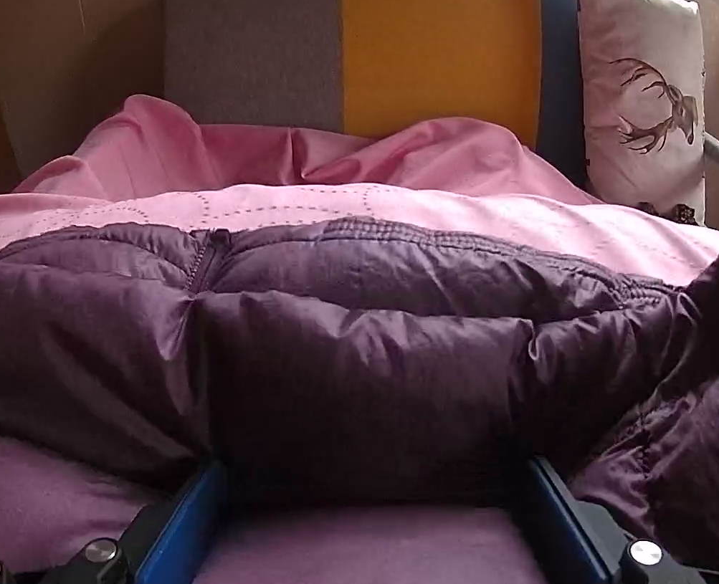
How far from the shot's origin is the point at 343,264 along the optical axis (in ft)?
0.445

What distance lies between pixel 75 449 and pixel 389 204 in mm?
243

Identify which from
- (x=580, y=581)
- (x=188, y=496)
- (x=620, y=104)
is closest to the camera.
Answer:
(x=580, y=581)

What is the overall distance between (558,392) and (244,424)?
0.267 ft

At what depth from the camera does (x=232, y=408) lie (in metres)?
0.103

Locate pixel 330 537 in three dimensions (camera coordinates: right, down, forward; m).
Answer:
(-0.007, 0.054, 0.087)

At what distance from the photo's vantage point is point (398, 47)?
759 millimetres

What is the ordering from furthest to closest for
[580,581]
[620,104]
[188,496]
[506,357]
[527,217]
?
[620,104] > [527,217] > [506,357] > [188,496] > [580,581]

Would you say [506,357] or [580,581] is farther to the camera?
[506,357]

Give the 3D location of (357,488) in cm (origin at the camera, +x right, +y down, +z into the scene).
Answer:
(-0.1, 4.8, 10.1)

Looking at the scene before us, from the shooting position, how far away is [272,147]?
2.635 ft

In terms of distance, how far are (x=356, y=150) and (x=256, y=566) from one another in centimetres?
79.4

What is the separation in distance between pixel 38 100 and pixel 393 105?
3.799 ft

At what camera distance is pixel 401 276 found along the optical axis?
0.132 metres

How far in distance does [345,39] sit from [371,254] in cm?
78.7

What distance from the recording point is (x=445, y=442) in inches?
3.98

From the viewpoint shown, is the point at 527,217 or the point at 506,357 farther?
the point at 527,217

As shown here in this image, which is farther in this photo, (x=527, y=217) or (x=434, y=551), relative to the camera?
(x=527, y=217)

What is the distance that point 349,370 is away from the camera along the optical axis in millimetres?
102

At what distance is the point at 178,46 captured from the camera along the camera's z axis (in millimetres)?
766

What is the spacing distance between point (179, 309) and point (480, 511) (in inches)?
3.78

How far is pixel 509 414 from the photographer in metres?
0.104

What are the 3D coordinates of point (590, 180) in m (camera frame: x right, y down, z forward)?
(0.449, -0.233, 0.765)
